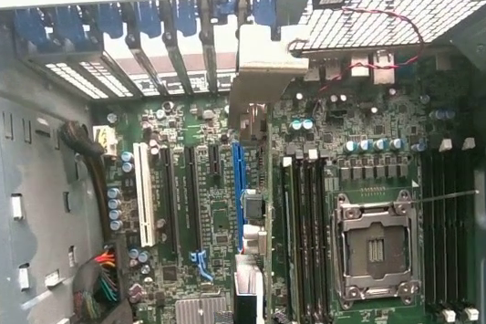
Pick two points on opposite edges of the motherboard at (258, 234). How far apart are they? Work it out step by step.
Real size ≈ 30.7 cm
Edge pixels: (124, 243), (472, 220)
Size in pixels = √((472 - 124)² + (243 - 220)²) = 349 px
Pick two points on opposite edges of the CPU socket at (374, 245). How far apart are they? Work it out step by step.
Real size ≈ 8.3 cm
Edge pixels: (371, 203), (378, 297)
Size in pixels = √((378 - 371)² + (297 - 203)²) = 94 px
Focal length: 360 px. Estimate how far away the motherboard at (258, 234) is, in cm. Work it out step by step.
Distance from the camera = focal length · real size / size in pixels = 360 · 30.7 / 349 = 31.7 cm
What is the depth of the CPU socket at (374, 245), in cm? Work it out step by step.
Distance from the camera = focal length · real size / size in pixels = 360 · 8.3 / 94 = 31.8 cm
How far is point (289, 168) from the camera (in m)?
0.29
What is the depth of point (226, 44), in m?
0.20
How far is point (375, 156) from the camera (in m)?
0.31
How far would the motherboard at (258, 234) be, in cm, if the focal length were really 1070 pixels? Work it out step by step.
Distance from the camera = focal length · real size / size in pixels = 1070 · 30.7 / 349 = 94.1 cm
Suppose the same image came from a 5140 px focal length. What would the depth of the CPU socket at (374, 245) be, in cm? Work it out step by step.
Distance from the camera = focal length · real size / size in pixels = 5140 · 8.3 / 94 = 453.9 cm
